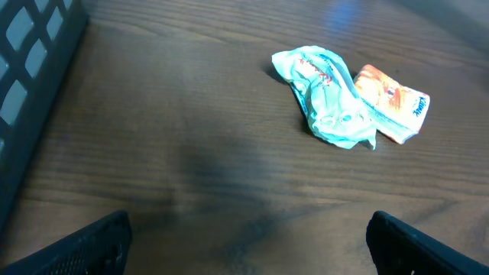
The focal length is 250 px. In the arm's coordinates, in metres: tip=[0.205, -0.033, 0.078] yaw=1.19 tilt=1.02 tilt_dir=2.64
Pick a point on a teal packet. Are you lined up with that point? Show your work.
Teal packet: pixel (311, 68)
Spot straight below the gripper: (220, 252)
Offset right in the image: about 0.070 m
Offset up in the image: about 0.151 m
Image right, in the arm's axes = (cos(yaw), sin(yaw)) = (cos(1.19), sin(1.19)) = (0.372, 0.928)
Image up, in the arm's axes = (-sin(yaw), cos(yaw)) = (-0.928, 0.372)
Move = offset right * image right + offset up * image up = 0.070 * (0.372, 0.928) + 0.151 * (-0.928, 0.372) = (-0.114, 0.121) m
Target = tip + move = (0.205, -0.033) + (-0.114, 0.121) = (0.091, 0.088) m
Distance to move = sqrt((-0.114)^2 + 0.121^2) = 0.166 m
Lined up (within 0.02 m)? 0.166 >= 0.02, so no
